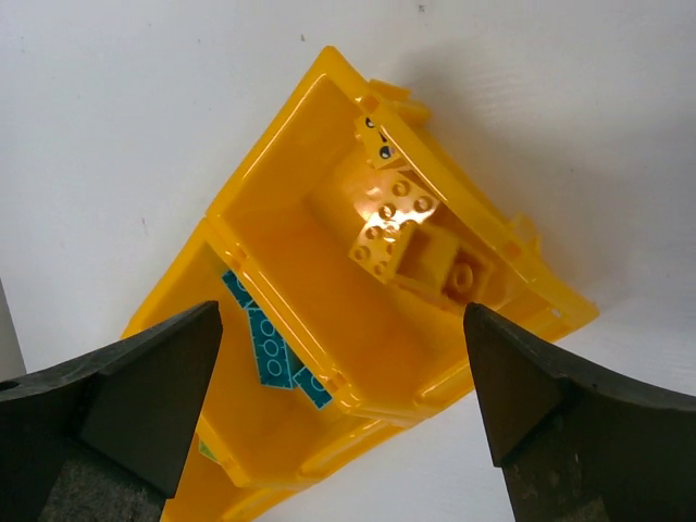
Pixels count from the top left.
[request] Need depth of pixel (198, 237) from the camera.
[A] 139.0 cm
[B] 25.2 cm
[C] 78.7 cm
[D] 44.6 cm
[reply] B
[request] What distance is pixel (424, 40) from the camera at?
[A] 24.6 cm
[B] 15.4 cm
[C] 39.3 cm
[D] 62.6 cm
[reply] A
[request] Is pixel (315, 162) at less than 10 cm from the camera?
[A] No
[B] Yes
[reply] A
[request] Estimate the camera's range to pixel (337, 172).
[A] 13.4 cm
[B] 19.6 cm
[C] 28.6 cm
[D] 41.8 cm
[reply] C
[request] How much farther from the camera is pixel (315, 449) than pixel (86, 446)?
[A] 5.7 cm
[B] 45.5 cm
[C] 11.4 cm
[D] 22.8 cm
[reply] D
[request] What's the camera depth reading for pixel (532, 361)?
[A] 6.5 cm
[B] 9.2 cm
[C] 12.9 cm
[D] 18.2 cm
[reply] B
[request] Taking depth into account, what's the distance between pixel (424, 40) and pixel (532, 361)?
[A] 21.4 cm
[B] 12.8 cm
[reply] A
